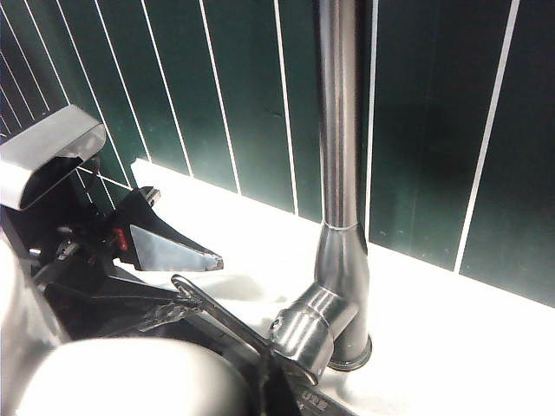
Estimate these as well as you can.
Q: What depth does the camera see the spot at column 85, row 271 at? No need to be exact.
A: 243 millimeters or so.
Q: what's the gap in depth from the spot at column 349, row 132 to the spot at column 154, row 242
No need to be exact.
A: by 49 millimeters
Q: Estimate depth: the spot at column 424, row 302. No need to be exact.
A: Its depth is about 350 millimeters.
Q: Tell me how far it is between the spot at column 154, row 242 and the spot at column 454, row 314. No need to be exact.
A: I get 252 millimeters.
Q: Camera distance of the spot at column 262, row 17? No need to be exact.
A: I'd say 304 millimeters.
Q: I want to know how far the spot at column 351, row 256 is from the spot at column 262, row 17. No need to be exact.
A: Approximately 193 millimeters.
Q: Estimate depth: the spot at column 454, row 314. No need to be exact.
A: 336 millimeters from the camera.
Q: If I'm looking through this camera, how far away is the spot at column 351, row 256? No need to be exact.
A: About 269 millimeters from the camera.
